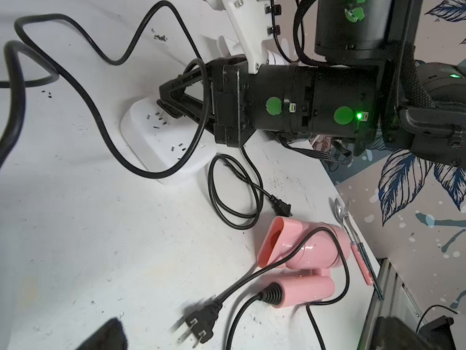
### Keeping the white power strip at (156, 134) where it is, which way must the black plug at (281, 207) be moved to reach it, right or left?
left

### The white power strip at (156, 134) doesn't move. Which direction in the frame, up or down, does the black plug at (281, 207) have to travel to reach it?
up

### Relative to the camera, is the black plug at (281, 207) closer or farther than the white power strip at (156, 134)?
farther

